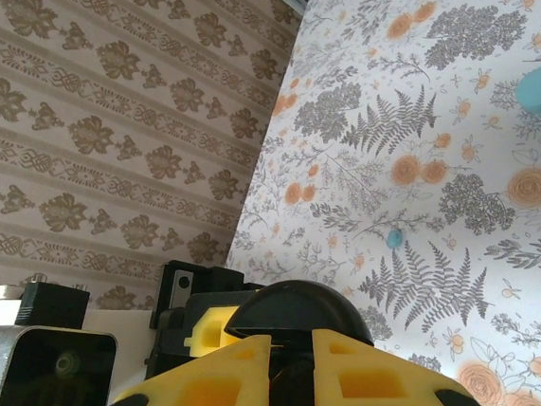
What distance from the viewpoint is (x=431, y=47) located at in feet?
1.608

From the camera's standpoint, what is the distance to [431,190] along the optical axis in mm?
430

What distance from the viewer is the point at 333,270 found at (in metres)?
0.514

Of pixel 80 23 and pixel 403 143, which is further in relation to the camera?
pixel 80 23

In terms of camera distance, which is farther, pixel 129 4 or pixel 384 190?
pixel 129 4

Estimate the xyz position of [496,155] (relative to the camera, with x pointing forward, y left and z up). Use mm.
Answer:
(380, -239, 51)

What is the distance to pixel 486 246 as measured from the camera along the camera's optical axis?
36.2 cm

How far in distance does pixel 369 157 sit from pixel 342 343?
0.469m

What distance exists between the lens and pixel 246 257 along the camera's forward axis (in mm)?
690

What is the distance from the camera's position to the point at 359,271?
0.477 metres

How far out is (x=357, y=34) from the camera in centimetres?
62.2

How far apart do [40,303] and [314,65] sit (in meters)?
0.619

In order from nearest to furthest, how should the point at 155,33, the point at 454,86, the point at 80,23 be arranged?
the point at 454,86 → the point at 80,23 → the point at 155,33

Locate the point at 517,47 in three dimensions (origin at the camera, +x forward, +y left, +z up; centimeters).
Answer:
(39.5, -27.2, 17.1)

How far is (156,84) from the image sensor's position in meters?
0.707

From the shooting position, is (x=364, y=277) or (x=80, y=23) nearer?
(x=364, y=277)

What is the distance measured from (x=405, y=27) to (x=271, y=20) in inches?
14.93

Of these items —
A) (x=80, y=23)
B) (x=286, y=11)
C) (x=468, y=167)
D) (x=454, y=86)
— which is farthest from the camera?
(x=286, y=11)

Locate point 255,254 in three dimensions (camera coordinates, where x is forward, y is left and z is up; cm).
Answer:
(67.1, 2.7, -9.3)

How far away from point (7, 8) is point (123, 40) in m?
0.165

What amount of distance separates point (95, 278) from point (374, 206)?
20.26 inches

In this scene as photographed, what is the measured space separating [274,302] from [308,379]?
0.97 inches

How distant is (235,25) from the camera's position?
2.566 feet
